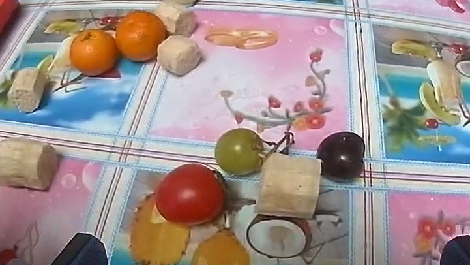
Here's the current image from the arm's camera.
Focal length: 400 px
Query: Is the red tomato at (188, 196) more than 0.6 inches wide?
Result: Yes
Query: the move from the green grape at (239, 148) to the red tomato at (188, 196) in camera left/right, up/down, forward/back? [inches]
Result: Left: 0.9 inches, down: 0.8 inches, back: 0.7 inches
Query: Is the 2 inches finger gap too small to fit the green grape?
Result: No
